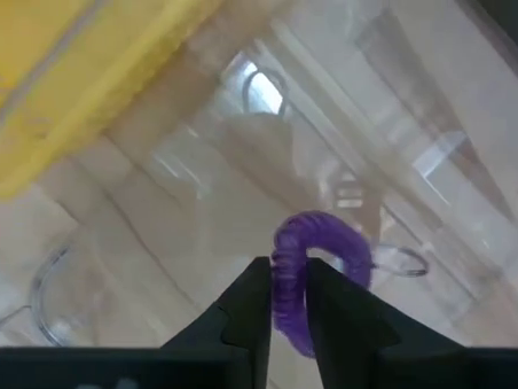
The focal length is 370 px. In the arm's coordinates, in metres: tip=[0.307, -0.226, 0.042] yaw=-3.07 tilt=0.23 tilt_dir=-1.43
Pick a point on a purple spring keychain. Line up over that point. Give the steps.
Purple spring keychain: at (290, 265)
Spot straight below the gripper: (288, 269)
Gap right in the picture ≈ 0.000 m
Gap up in the picture ≈ 0.002 m
Picture right, in the arm's axes = (cos(yaw), sin(yaw)) = (cos(-3.07), sin(-3.07)) = (-0.997, -0.072)
Picture up, in the arm's axes = (-sin(yaw), cos(yaw)) = (0.072, -0.997)
Move = gap right * picture right + gap up * picture up = 0.000 * (-0.997, -0.072) + 0.002 * (0.072, -0.997) = (0.000, -0.002) m
Goal = tip + move = (0.307, -0.226) + (0.000, -0.002) = (0.307, -0.228) m
Length of the move = sqrt(0.000^2 + (-0.002)^2) = 0.002 m
Lined up before moving (within 0.02 m)? 0.002 < 0.02, so yes
